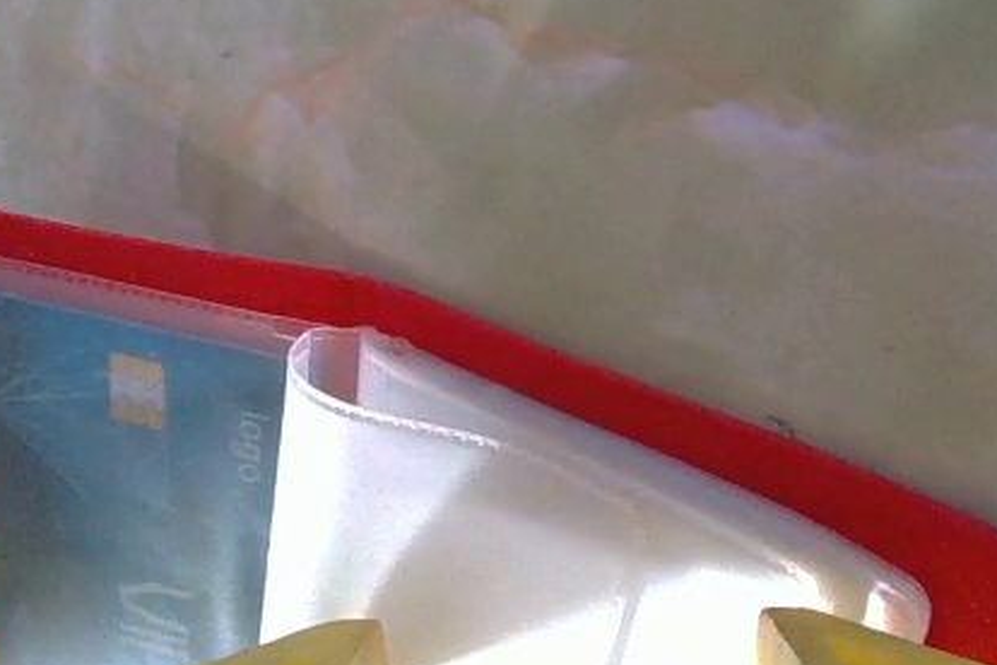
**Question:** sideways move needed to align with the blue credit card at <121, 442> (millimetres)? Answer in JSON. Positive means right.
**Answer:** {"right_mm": -64}

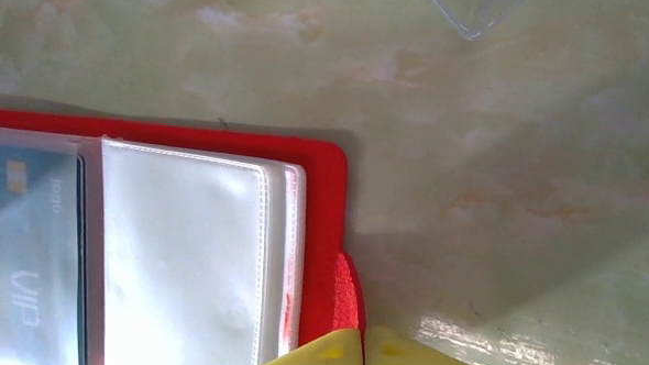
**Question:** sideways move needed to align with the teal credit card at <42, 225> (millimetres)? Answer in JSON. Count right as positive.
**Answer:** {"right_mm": -109}

